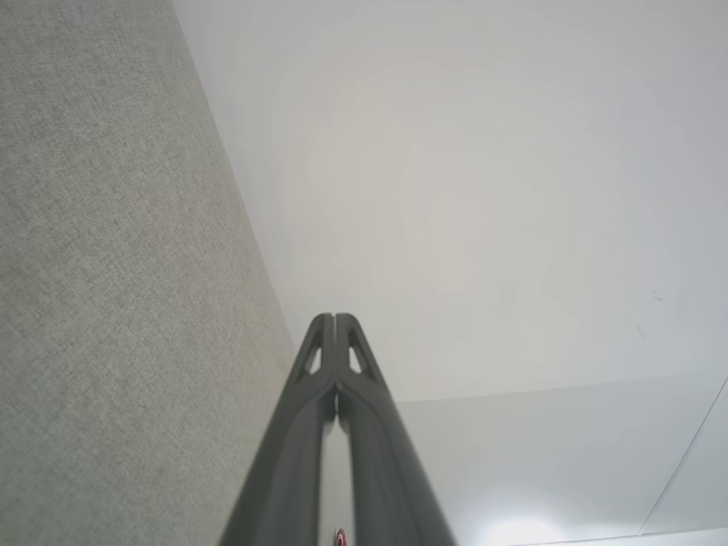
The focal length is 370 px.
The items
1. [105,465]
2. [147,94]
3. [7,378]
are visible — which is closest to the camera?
[7,378]

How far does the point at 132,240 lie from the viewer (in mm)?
199

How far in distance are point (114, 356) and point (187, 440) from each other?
0.080m

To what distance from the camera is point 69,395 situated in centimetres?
15.0

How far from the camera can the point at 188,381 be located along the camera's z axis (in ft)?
0.761

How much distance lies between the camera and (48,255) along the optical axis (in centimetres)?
14.6

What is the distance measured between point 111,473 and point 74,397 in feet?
0.145

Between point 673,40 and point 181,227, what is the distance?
52.7cm

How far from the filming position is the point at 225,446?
0.268m

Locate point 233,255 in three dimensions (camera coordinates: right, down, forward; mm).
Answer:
(-123, -16, 342)

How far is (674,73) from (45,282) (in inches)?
23.29

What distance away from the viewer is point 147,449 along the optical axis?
190 mm

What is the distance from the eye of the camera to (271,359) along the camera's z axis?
1.326 feet

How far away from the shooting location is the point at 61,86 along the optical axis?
0.529 ft

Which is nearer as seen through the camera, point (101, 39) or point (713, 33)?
point (101, 39)

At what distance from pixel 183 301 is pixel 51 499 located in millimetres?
125

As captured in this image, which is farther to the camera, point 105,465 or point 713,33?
point 713,33

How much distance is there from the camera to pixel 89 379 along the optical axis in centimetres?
16.0

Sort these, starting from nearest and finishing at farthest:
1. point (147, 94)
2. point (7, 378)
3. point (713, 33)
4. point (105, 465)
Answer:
point (7, 378) → point (105, 465) → point (147, 94) → point (713, 33)

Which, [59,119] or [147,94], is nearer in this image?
[59,119]

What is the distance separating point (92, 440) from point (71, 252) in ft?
0.281

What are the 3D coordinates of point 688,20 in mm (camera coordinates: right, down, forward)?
(341, -265, 385)

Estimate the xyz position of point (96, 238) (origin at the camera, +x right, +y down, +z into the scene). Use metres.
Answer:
(-0.131, -0.017, 0.172)
